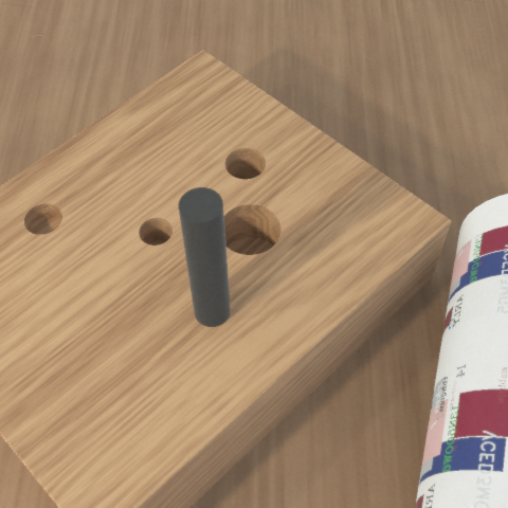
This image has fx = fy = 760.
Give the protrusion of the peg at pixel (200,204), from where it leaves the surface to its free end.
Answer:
61 mm
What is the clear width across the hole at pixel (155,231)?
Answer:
13 mm
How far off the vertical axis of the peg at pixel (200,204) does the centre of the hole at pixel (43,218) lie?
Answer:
79 mm
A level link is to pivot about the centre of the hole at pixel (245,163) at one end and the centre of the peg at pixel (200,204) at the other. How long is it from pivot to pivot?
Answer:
69 mm
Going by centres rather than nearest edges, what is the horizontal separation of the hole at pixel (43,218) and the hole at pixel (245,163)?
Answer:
83 mm
